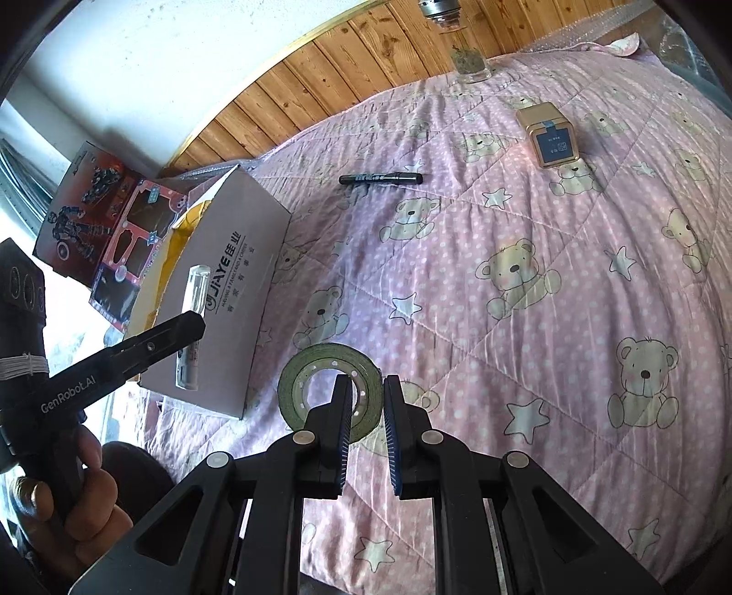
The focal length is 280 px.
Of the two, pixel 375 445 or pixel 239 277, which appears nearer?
pixel 375 445

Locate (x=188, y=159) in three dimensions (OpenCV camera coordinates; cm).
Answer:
(-58.7, -50.0, 69.4)

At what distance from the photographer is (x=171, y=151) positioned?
2.174 ft

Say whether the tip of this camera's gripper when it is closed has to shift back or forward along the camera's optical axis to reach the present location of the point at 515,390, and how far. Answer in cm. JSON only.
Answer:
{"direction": "forward", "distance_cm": 2.2}

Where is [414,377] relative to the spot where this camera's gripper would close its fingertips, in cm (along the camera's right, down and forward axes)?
(3.3, 1.0, 6.3)

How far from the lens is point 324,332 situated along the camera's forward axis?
0.847ft

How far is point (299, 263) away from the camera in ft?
1.09

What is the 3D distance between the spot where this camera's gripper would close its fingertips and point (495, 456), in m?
0.09

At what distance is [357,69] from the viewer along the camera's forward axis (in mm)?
467

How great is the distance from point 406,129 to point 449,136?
97 millimetres

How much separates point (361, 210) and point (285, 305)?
14.1 centimetres

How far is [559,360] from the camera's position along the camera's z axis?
0.469 feet

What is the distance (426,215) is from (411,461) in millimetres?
235

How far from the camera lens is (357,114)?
0.50 m

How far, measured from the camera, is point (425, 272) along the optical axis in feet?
0.75

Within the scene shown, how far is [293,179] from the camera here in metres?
0.49

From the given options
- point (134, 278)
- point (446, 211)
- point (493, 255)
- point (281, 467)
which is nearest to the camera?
point (281, 467)

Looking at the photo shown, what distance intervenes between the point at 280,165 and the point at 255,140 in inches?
8.02

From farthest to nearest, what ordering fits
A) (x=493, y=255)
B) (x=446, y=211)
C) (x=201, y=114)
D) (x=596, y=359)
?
(x=201, y=114), (x=446, y=211), (x=493, y=255), (x=596, y=359)

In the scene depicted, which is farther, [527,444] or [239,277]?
[239,277]

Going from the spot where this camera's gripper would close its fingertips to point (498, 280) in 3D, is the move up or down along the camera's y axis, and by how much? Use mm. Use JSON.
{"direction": "up", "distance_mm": 58}

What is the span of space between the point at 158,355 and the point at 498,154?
0.34 meters

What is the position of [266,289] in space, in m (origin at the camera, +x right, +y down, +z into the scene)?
(-0.125, -0.026, 0.340)

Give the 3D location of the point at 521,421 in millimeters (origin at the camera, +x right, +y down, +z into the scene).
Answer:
(93, 66, 140)

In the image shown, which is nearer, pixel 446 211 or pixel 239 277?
pixel 446 211

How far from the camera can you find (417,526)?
0.14m

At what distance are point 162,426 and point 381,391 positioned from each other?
0.45m
